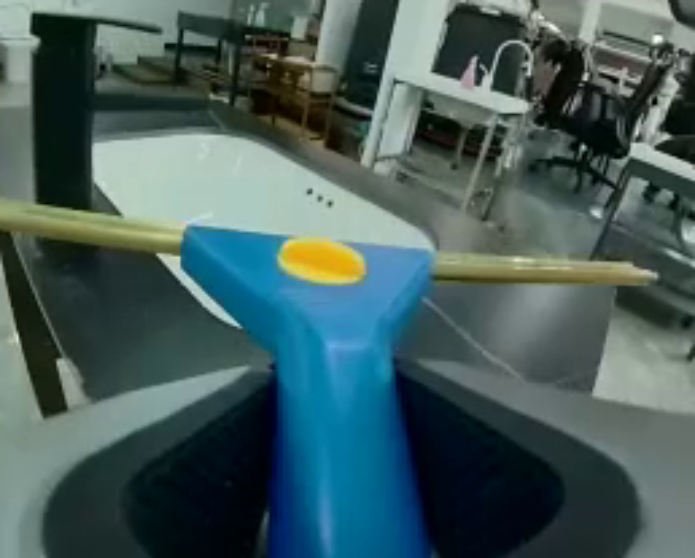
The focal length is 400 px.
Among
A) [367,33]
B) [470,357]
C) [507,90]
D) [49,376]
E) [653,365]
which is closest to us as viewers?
[470,357]

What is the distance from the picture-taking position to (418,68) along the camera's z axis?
2399 millimetres

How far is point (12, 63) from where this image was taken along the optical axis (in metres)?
2.843

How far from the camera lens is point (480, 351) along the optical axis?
320 mm

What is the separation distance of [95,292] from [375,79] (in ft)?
10.070

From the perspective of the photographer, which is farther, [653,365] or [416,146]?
[416,146]

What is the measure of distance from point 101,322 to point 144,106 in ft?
0.580

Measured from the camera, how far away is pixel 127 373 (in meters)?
0.226

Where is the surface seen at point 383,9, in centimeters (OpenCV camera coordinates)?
(30.6, -200.8, 261.8)

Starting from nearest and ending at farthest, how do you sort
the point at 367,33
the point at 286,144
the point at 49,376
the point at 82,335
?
the point at 82,335 < the point at 286,144 < the point at 49,376 < the point at 367,33

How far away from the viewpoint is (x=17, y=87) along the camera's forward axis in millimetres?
2863

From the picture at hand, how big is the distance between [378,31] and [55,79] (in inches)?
121.06

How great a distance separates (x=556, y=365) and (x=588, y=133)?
2.945 meters

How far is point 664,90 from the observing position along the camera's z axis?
2.136 m

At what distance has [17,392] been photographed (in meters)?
0.936

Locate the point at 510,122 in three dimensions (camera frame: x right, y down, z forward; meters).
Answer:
(1.019, -0.918, 2.285)

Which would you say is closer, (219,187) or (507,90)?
(219,187)

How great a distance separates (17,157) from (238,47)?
2.743 meters

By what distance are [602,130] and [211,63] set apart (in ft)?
11.792

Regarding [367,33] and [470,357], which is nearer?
[470,357]

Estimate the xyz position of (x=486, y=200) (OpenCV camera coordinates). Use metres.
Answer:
(0.909, -0.483, 2.562)

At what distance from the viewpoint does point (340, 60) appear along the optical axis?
308.2cm

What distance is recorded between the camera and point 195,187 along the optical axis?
0.516 metres
